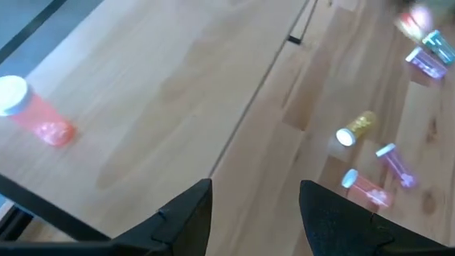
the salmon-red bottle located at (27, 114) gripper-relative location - 15.1 centimetres left, 1.7 centimetres up, 7.3 centimetres forward
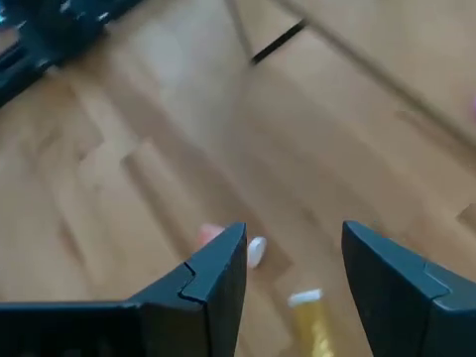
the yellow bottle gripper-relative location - 2.6 centimetres right, 15.8 centimetres down, 12.4 centimetres forward
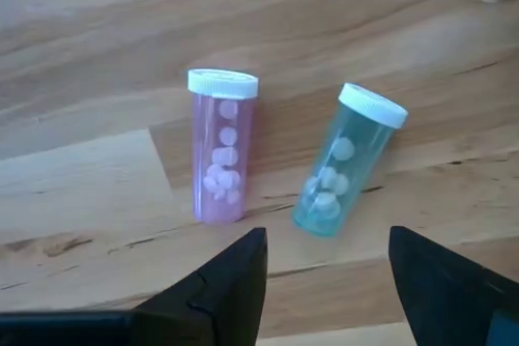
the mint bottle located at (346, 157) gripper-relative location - 0.8 centimetres right, 1.6 centimetres up, 4.0 centimetres forward
